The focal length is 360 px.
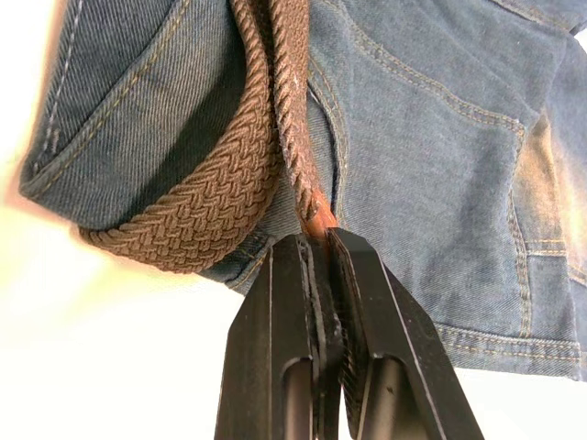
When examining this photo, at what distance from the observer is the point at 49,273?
0.111 metres

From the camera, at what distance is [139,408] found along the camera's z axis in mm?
126

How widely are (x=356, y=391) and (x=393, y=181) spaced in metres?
0.138

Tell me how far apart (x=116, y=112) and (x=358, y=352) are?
9.4 centimetres

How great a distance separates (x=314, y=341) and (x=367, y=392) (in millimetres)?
12

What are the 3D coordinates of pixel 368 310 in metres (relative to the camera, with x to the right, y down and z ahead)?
(0.013, 0.016, 0.063)

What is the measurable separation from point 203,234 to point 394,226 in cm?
11.0

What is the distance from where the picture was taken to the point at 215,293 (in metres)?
0.137

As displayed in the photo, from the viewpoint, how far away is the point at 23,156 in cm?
10.4

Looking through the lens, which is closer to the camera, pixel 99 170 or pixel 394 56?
pixel 99 170

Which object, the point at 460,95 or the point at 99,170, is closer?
the point at 99,170

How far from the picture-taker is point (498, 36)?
0.241 meters

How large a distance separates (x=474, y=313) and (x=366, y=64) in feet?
0.477

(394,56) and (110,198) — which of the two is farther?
(394,56)

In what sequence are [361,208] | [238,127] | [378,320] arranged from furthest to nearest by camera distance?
[361,208], [238,127], [378,320]

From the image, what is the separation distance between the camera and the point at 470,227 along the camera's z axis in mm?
207

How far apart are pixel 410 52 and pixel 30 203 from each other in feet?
0.620

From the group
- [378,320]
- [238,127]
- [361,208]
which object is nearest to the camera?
[378,320]

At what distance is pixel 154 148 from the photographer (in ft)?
0.369

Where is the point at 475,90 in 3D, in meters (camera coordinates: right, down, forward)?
(0.114, -0.078, 0.225)

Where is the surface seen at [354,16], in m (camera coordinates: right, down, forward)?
(0.030, -0.097, 0.177)

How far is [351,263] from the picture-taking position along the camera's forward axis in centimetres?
7.2

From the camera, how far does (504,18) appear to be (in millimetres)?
245
